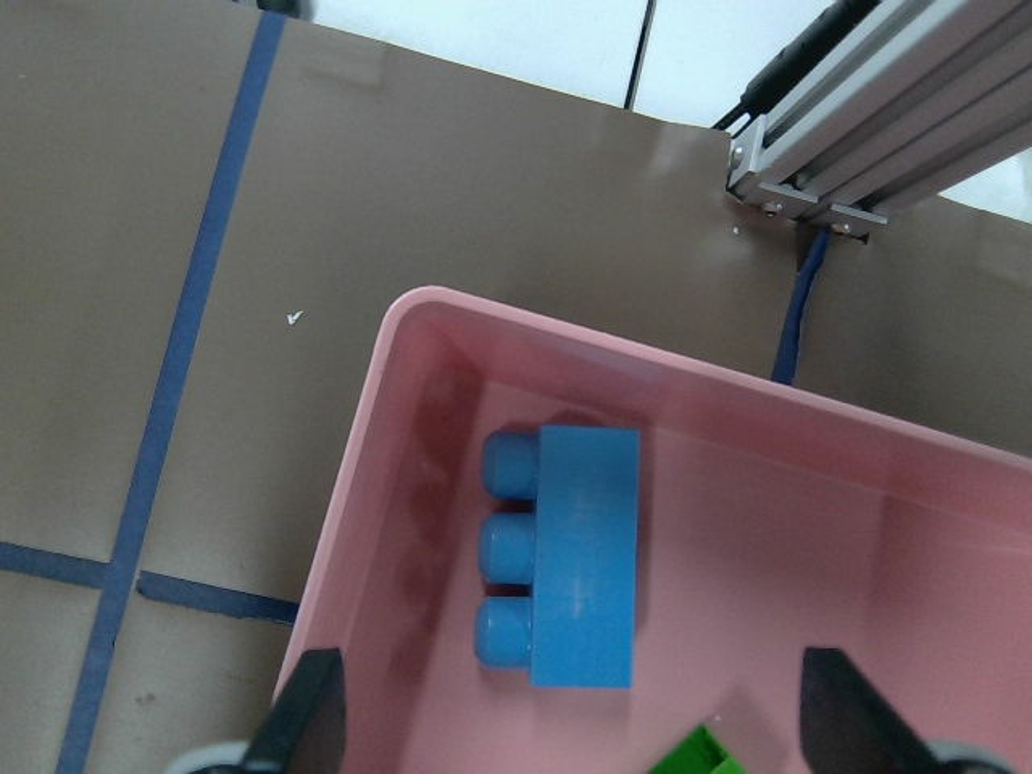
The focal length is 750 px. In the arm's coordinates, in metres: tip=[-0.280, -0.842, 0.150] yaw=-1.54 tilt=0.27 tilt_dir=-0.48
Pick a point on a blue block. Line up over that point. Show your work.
Blue block: at (571, 549)
Going straight down, the gripper lands at: (515, 583)
Offset right in the picture ≈ 0.020 m
Offset up in the picture ≈ 0.012 m
Picture right, in the arm's axes = (cos(yaw), sin(yaw)) = (cos(-1.54), sin(-1.54)) = (0.031, -1.000)
Picture up, in the arm's axes = (-sin(yaw), cos(yaw)) = (1.000, 0.031)
Move = offset right * picture right + offset up * picture up = 0.020 * (0.031, -1.000) + 0.012 * (1.000, 0.031) = (0.013, -0.020) m
New position = tip + move = (-0.280, -0.842) + (0.013, -0.020) = (-0.267, -0.862) m
Length of the move = sqrt(0.013^2 + (-0.020)^2) = 0.024 m
Already lined up (within 0.02 m)? 0.024 >= 0.02, so no
